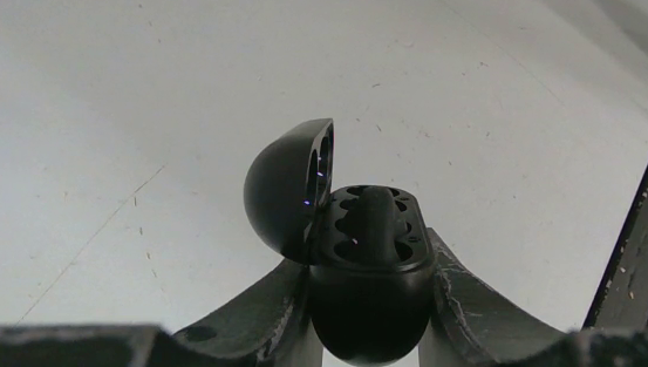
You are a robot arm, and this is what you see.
- Now find how far the surface at (315,280) is from the surface at (7,99).
- 11.8 inches
- what depth is the surface at (203,31) at
- 14.7 inches
- Say which is more distant from the camera: the surface at (383,354) or the surface at (361,154).
- the surface at (361,154)
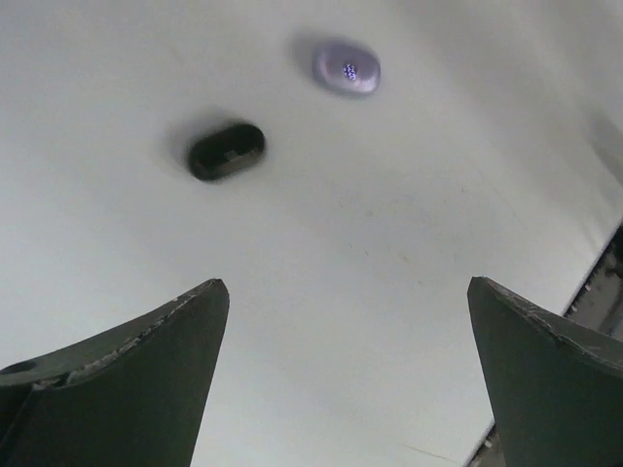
- Now find how far the surface at (113,61) is from the surface at (147,278).
- 6.9 inches
- what depth is the surface at (604,369) at
- 2.6 inches
- Say which is more distant from the camera: the surface at (147,278) or the surface at (511,127).
- the surface at (511,127)
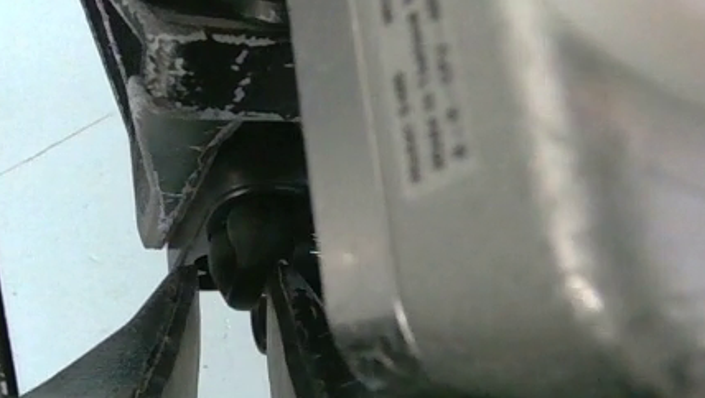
- Now find how far the surface at (259,193) is from the surface at (129,367).
- 2.4 inches
- what depth is the surface at (252,249) at
- 5.6 inches
- Say which is more distant from the camera: the surface at (259,193) or the surface at (690,68).
- the surface at (259,193)
